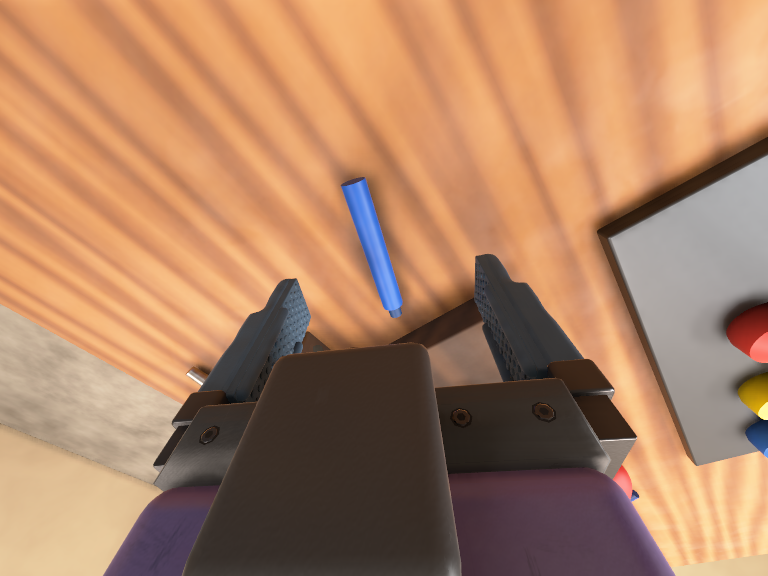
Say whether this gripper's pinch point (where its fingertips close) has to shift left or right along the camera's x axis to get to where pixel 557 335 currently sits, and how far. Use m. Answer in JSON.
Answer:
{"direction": "right", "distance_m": 0.054}

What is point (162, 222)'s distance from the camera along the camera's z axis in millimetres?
201

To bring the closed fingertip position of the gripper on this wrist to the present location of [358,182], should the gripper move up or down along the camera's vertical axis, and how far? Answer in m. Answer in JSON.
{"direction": "up", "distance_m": 0.063}

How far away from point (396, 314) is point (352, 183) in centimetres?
10.3

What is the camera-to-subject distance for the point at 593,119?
160mm

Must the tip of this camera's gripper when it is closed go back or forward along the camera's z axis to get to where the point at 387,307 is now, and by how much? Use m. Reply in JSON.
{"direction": "forward", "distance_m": 0.059}

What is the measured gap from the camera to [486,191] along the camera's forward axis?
183 mm

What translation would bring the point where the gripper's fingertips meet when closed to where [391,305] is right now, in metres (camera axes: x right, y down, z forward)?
(0.004, 0.013, 0.057)

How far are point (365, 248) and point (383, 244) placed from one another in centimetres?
1.3

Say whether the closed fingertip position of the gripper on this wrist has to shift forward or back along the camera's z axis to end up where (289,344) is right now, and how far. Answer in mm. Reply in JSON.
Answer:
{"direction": "back", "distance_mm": 23}

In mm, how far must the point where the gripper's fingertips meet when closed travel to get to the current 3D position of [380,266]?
42

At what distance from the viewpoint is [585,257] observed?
20.7cm

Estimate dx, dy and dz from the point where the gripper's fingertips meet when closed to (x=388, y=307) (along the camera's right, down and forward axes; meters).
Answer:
(0.002, 0.015, 0.058)

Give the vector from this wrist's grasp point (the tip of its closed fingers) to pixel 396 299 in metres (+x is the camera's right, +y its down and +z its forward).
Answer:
(0.008, 0.008, 0.056)

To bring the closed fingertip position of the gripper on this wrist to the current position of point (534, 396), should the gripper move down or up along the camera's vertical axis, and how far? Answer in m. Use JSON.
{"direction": "down", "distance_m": 0.025}

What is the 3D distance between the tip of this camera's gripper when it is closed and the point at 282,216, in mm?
95

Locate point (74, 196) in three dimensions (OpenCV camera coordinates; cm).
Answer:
(-20.9, -6.2, 19.2)

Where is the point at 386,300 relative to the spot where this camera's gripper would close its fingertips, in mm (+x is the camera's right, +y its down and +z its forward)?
(0, 9, 55)

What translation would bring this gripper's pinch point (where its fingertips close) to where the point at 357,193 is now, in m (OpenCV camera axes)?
(-0.018, -0.057, 0.013)
